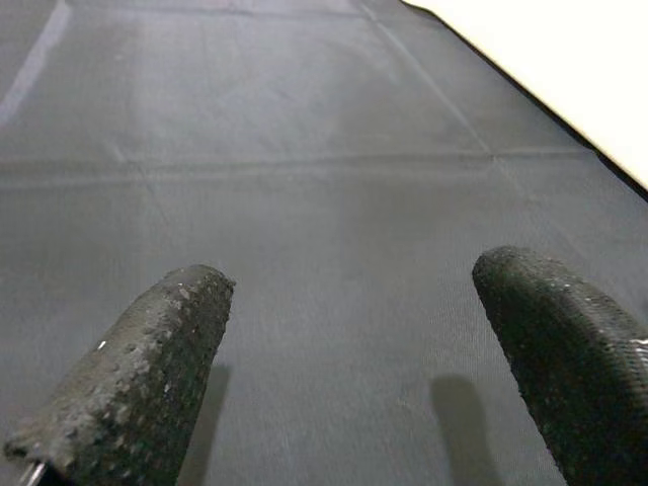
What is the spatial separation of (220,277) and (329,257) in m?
0.100

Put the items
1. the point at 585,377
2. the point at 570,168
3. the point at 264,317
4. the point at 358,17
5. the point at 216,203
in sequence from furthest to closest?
the point at 358,17
the point at 570,168
the point at 216,203
the point at 264,317
the point at 585,377

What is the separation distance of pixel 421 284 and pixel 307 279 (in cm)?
5.3

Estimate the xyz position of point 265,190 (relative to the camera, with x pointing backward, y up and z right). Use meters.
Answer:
(-0.216, 0.026, -0.032)

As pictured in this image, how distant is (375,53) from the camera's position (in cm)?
35.3

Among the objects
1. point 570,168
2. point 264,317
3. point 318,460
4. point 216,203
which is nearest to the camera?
point 318,460

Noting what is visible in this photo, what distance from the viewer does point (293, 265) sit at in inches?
7.24

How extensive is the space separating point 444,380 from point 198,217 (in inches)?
5.17

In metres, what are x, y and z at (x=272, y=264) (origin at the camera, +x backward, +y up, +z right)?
(-0.183, -0.011, -0.024)

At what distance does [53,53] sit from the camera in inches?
10.81

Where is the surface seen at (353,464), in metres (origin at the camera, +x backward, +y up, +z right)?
(-0.128, -0.071, 0.009)

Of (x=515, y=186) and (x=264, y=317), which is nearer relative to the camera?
(x=264, y=317)

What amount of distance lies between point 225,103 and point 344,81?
98mm

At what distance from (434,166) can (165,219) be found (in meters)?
0.160

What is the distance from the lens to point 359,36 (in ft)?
1.217

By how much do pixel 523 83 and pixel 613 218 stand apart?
0.149 metres

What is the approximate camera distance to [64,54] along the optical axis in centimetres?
27.6

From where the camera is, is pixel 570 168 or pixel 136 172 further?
pixel 570 168

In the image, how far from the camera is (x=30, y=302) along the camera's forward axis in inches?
6.04

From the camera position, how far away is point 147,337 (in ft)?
0.210

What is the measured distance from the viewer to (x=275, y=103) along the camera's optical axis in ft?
0.904

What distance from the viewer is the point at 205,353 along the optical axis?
0.082m

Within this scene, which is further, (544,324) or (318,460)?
(318,460)
